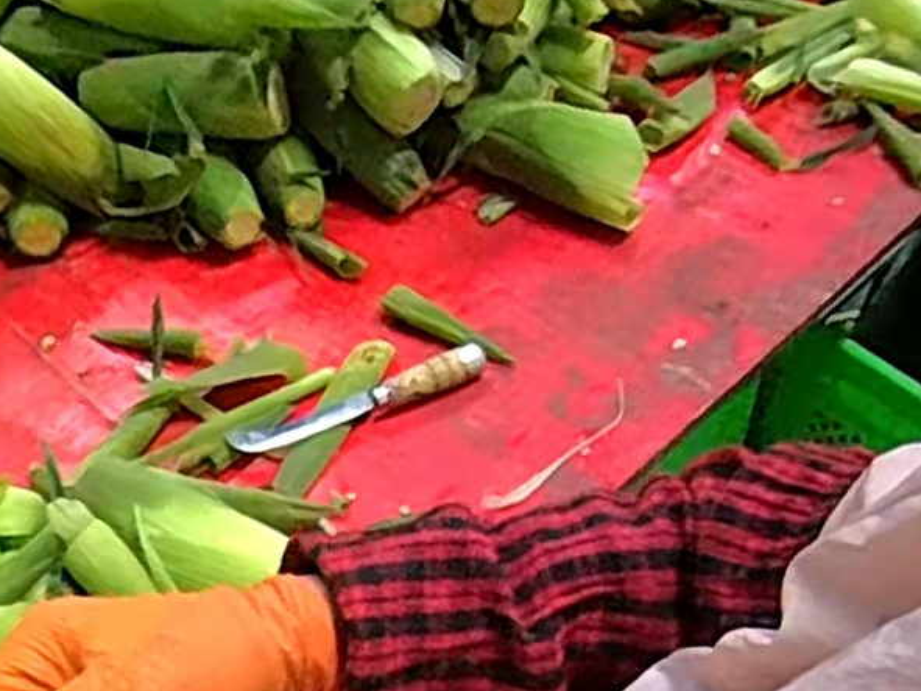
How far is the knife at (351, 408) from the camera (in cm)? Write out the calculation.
Edge pixels: (238, 452), (486, 355)
True size across the view ≈ 19.5 cm
Apparent size = √((486 - 238)² + (452 - 355)²) = 266 px
Focal length ≈ 1080 px
Distance = focal length · true size / apparent size = 1080 · 19.5 / 266 = 79.2 cm
